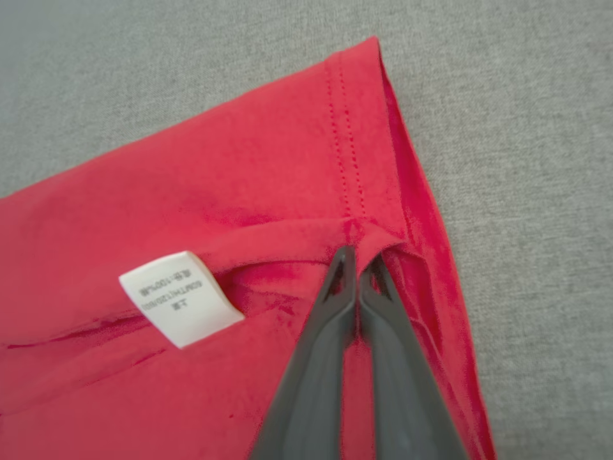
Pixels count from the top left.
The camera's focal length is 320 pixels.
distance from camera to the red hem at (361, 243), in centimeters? 9.5
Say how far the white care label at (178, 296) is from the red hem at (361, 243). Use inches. 2.3
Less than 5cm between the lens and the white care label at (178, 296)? No.
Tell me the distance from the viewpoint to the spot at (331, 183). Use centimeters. 10.7
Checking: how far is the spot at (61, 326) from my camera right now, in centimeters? 12.8
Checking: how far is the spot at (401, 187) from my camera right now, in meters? 0.105
